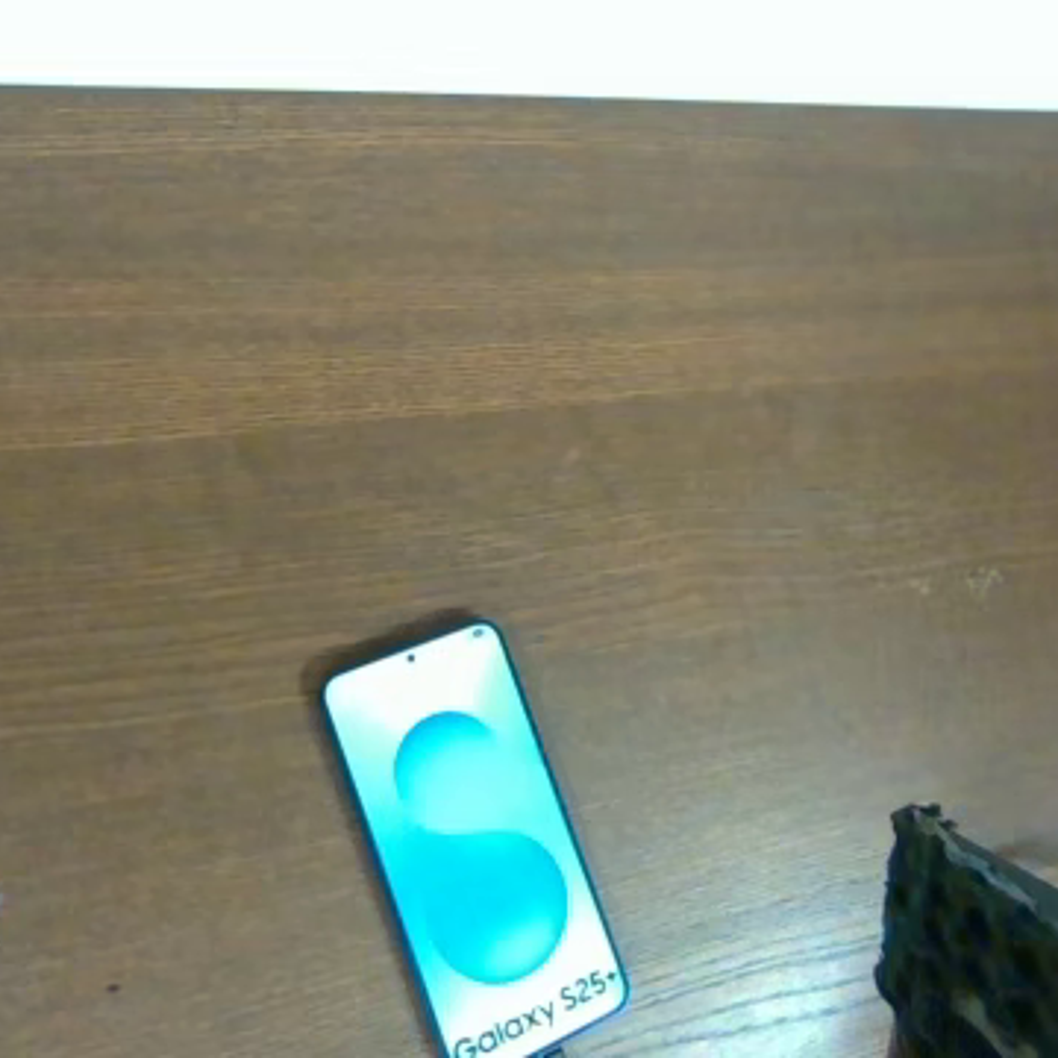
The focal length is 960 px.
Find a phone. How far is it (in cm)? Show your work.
Position in the image: (518, 968)
Endpoints: (386, 880), (566, 817)
Span in the image = √((566 − 386)² + (880 − 817)²) = 191 px
Real span ≈ 7.3 cm
Depth = focal length × real span ÷ span in the image = 960 × 7.3 ÷ 191 = 36.7 cm
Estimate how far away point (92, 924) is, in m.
0.326
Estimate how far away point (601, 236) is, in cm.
43.5
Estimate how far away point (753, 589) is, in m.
0.422
